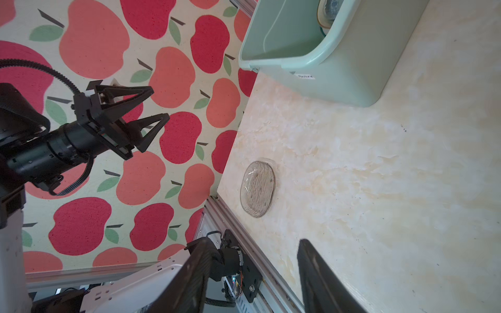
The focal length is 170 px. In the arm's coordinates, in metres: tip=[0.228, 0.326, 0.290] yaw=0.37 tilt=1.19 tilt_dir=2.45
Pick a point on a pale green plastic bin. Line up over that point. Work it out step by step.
Pale green plastic bin: pixel (338, 67)
Spot straight below the gripper: (400, 246)
Offset right in the image ≈ 0.032 m (measured parallel to the ground, though from here the point appears left of the landing spot)
Offset up in the image ≈ 0.200 m
Image right, in the arm's axes = (cos(yaw), sin(yaw)) = (cos(0.37), sin(0.37)) = (0.932, 0.362)
Image up, in the arm's axes = (-sin(yaw), cos(yaw)) = (-0.362, 0.932)
Move = offset right × image right + offset up × image up = 0.032 × (0.932, 0.362) + 0.200 × (-0.362, 0.932) = (-0.043, 0.198) m
New position = tip + move = (0.228, 0.326) + (-0.043, 0.198) = (0.185, 0.524) m
Length of the move = √((-0.043)² + 0.198²) = 0.203 m
Already lined up (within 0.02 m)? 0.203 ≥ 0.02, so no
